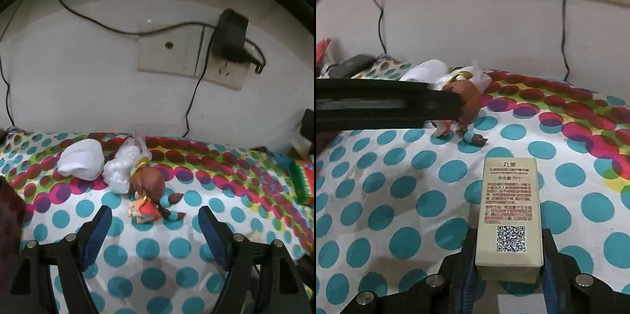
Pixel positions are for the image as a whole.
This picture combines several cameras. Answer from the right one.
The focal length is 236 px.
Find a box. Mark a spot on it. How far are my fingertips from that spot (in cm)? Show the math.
Where the fingertips would meet: pixel (510, 240), depth ≈ 12.9 cm
Box: pixel (509, 217), depth ≈ 10.8 cm
Ahead = object depth - fingertip depth = 10.8 - 12.9 = -2.1 cm
Right of the fingertips ≈ -0.1 cm
Down from the fingertips ≈ -1.7 cm
Total distance = sqrt(ahead^2 + right^2 + down^2) = sqrt((-2.1)^2 + (-0.1)^2 + (-1.7)^2) = 2.7 cm
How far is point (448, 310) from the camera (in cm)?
6.7
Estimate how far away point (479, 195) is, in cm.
17.1
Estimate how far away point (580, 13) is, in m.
0.212
